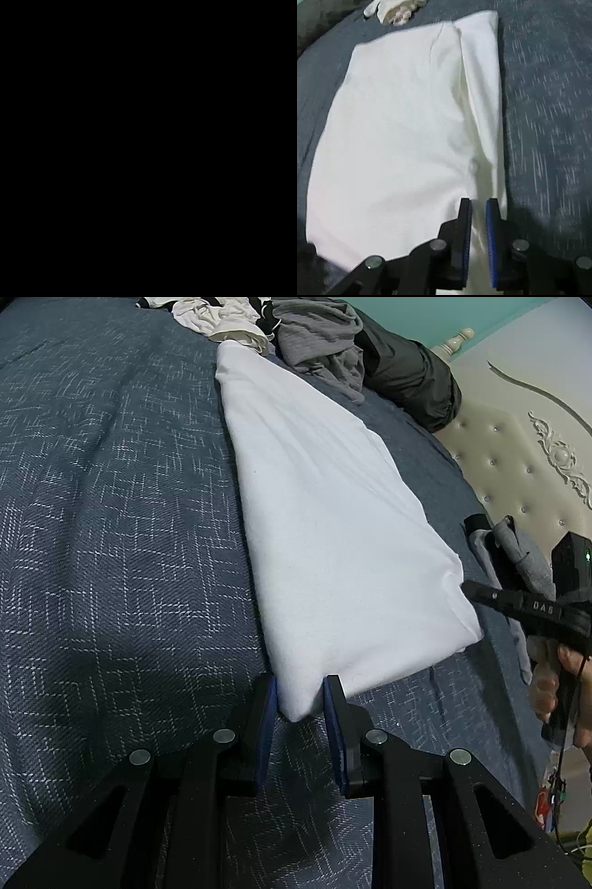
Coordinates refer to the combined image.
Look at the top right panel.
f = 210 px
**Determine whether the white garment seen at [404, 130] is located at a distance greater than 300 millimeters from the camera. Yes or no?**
no

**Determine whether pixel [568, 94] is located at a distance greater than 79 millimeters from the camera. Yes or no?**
yes

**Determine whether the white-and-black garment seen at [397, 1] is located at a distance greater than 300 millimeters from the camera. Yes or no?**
yes

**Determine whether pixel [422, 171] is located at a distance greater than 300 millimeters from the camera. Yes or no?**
no

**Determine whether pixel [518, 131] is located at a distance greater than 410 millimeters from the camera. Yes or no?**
no

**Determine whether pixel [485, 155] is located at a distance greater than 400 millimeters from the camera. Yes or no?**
no

